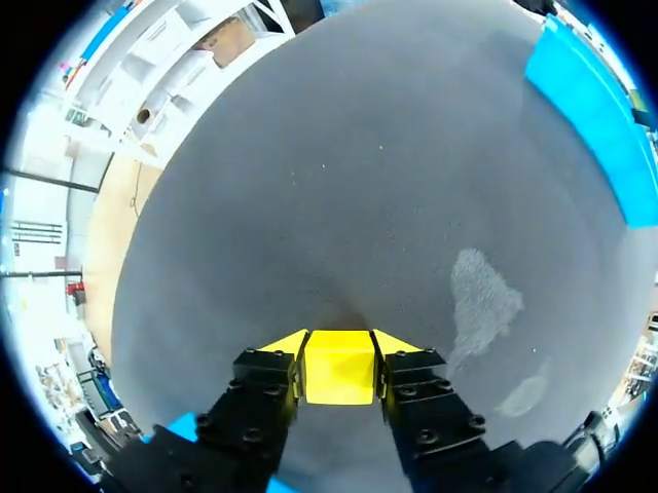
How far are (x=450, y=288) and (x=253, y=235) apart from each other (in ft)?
0.381

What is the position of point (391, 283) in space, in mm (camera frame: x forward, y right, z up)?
(109, 27, -17)

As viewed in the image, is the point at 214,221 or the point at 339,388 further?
the point at 214,221

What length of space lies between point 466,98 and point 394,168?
8.6 cm

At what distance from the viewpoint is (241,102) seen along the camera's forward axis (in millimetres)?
128

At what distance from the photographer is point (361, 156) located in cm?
11.3

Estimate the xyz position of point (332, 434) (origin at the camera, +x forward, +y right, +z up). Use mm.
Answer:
(111, -5, -129)

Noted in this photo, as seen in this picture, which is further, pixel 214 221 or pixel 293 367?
pixel 214 221

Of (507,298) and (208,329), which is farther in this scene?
(208,329)

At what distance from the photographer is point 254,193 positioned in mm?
122

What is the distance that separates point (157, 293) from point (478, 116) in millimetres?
283

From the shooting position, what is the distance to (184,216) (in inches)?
5.18

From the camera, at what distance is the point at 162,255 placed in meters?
0.135

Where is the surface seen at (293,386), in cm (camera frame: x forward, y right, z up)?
(7.2, -1.8, -5.3)

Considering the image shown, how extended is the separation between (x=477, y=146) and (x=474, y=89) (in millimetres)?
56

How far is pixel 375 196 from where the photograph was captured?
0.367ft

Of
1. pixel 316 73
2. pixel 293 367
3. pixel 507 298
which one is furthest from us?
pixel 316 73

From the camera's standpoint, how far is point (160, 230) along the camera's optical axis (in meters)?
0.136

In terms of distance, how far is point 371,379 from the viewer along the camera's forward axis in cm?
8.0

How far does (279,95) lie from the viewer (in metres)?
0.123

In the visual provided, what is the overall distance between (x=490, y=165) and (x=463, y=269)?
2.67 inches

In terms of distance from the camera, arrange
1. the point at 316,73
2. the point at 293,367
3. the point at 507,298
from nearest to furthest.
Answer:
the point at 293,367, the point at 507,298, the point at 316,73

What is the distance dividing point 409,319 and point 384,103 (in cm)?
13.1
